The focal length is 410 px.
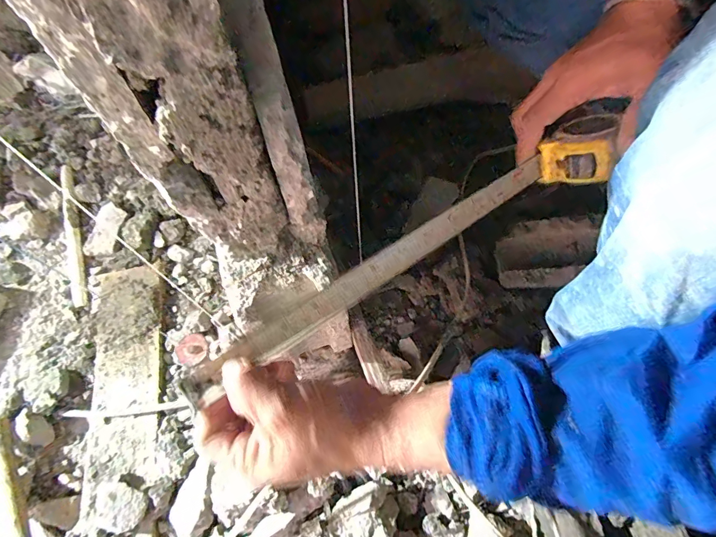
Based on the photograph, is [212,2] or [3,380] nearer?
[212,2]

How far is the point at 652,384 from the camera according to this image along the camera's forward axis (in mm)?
192

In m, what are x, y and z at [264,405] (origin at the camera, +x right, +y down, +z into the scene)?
(-0.052, 0.076, 0.228)

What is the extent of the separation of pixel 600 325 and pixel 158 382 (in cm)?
58.1

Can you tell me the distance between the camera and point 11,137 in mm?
786

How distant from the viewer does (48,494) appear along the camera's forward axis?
560 mm

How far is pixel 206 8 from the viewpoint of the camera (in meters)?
0.158

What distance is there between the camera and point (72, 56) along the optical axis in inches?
6.64

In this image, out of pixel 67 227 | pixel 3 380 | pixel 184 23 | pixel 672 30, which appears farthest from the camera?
pixel 67 227

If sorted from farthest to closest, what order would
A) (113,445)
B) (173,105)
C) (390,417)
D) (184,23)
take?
(113,445), (390,417), (173,105), (184,23)

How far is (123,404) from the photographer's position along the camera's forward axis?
23.32 inches

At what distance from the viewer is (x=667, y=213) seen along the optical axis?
0.175 metres

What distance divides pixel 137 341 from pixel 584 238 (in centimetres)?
66.2

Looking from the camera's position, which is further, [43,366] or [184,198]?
[43,366]

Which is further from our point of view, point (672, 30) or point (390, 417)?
point (672, 30)

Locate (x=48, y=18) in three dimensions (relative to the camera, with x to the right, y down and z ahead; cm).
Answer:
(-11.6, -9.4, 15.3)

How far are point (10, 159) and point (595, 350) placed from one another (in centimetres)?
96.2

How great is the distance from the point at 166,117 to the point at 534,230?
50.0cm

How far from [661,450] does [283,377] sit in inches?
8.35

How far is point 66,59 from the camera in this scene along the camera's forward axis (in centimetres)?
16.9

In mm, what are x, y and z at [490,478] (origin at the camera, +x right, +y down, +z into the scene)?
(69, 109, 212)

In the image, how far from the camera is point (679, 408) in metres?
0.182

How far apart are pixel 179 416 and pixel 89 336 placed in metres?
0.210
